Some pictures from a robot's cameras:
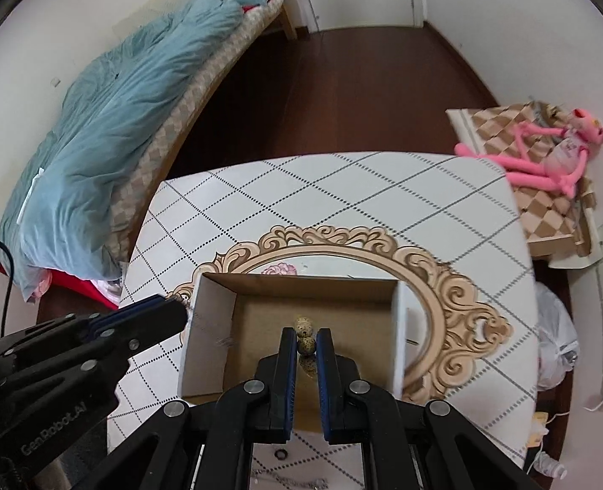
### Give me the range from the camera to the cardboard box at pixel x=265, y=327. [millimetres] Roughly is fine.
approx. 260 mm

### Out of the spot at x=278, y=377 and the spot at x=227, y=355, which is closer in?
the spot at x=278, y=377

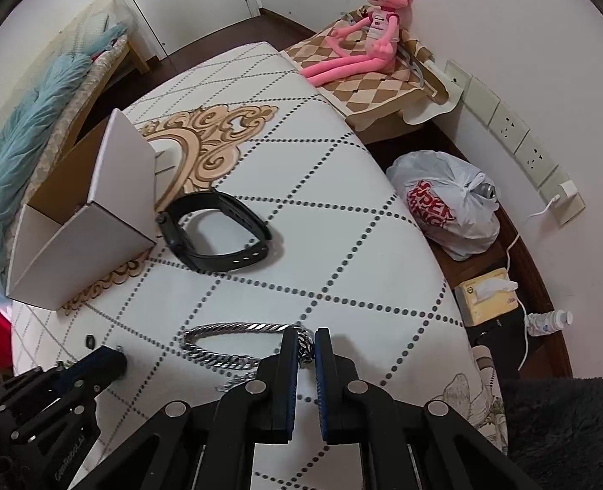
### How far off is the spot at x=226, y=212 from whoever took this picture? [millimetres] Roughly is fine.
approx. 170 mm

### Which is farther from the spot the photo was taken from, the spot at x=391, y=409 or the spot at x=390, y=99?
the spot at x=390, y=99

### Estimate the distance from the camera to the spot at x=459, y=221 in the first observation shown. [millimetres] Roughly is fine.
approx. 254 mm

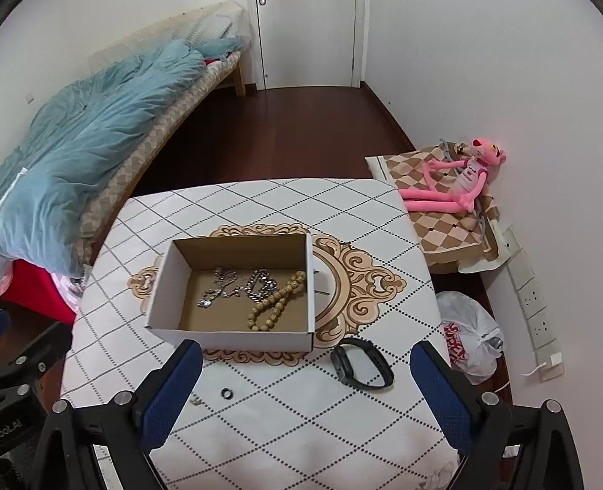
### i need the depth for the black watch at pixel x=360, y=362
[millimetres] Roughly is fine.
approx. 270 mm

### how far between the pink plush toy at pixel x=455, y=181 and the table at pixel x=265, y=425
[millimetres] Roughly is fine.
approx. 813 mm

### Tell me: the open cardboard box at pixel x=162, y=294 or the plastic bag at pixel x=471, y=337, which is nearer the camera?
the open cardboard box

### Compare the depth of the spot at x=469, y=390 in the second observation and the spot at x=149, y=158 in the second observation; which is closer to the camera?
the spot at x=469, y=390 in the second observation

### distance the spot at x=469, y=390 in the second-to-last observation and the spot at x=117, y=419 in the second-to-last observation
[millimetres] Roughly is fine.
approx. 245 mm

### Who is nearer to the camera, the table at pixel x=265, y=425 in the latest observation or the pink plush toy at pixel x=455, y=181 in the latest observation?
the table

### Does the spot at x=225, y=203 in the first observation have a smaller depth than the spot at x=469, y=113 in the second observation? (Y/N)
Y

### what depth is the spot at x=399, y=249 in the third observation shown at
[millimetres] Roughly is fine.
approx. 367 mm

